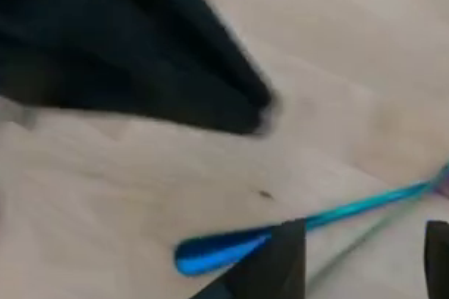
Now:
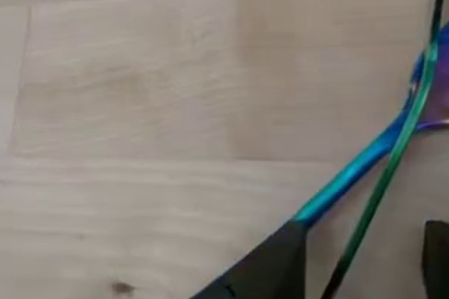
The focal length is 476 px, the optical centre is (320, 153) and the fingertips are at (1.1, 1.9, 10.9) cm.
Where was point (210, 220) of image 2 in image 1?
[323, 185]
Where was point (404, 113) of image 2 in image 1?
[431, 181]
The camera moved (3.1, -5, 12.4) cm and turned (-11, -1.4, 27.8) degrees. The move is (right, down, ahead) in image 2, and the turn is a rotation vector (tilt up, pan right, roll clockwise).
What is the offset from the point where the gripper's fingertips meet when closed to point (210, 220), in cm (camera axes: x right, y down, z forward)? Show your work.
Same point in image 1: (323, 185)
Lens distortion: small
With the camera's turn undone = (323, 185) rotated by (11, 1.4, -27.8) degrees = (327, 89)
Shift in y = 89 - 220 = -131 px
Pixels from centre = 89 - 153 = -64 px
Depth = (focal length * move down - pixels from centre * move ahead) / shift = (476 * (-5) - (-64) * 12.4) / (-131) = (-2380 - (-793.6)) / (-131) = -1586.4 / (-131) = 12.1 cm
Right of the camera = (x - centre x) * depth / focal length = (210 - 320) * 12.1 / 476 = -2.8 cm
Down from the camera = (y - centre y) * depth / focal length = (220 - 153) * 12.1 / 476 = 1.7 cm
Offset = (right, down, depth) - fingertips = (-2.8, 1.7, 12.1) - (1.1, 1.9, 10.9) = (-3.9, -0.2, 1.2) cm
Would closing now pinch that exact spot? maybe
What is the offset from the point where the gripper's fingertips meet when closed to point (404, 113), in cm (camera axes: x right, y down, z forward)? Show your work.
Same point in image 1: (431, 181)
Lens distortion: small
With the camera's turn undone = (431, 181) rotated by (11, 1.4, -27.8) degrees = (423, 33)
Shift in y = 33 - 113 = -80 px
Pixels from centre = 33 - 153 = -120 px
Depth = (focal length * move down - pixels from centre * move ahead) / shift = (476 * (-5) - (-120) * 12.4) / (-80) = (-2380 - (-1488)) / (-80) = -892 / (-80) = 11.2 cm
Right of the camera = (x - centre x) * depth / focal length = (404 - 320) * 11.2 / 476 = 2.0 cm
Down from the camera = (y - centre y) * depth / focal length = (113 - 153) * 11.2 / 476 = -0.9 cm
Offset = (right, down, depth) - fingertips = (2.0, -0.9, 11.2) - (1.1, 1.9, 10.9) = (0.9, -2.8, 0.3) cm
Would closing now pinch that exact spot? no
